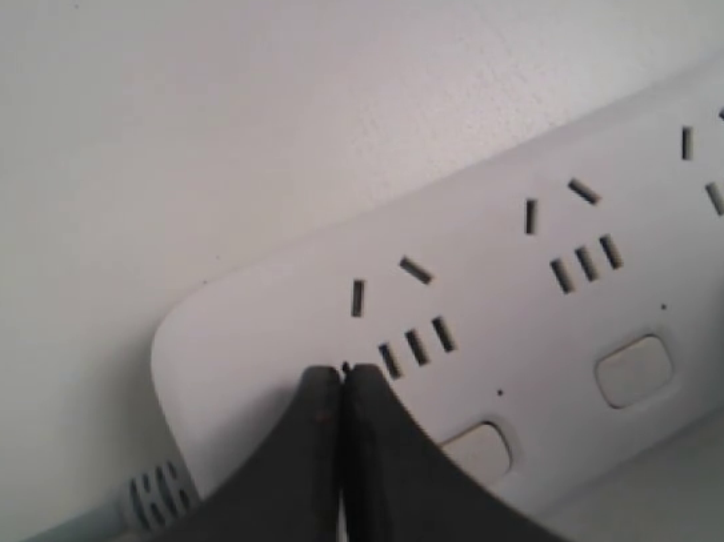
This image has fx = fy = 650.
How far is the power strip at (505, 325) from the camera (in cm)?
13.6
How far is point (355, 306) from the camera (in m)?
0.13
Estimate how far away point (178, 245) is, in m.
0.16
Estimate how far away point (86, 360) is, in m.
0.15
